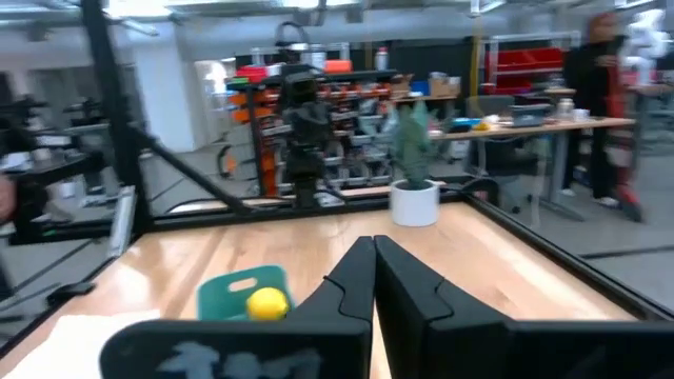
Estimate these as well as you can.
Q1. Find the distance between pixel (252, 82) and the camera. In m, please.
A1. Approximately 2.442 m.

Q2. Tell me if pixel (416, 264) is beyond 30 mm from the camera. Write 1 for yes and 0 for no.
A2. 1

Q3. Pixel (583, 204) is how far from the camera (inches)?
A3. Maybe 115.1 in.

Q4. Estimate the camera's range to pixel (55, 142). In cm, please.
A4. Maybe 79.7 cm.

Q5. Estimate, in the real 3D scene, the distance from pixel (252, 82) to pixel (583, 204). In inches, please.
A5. Roughly 115.0 in in a straight line.

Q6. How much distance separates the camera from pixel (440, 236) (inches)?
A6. I'd say 24.4 in.

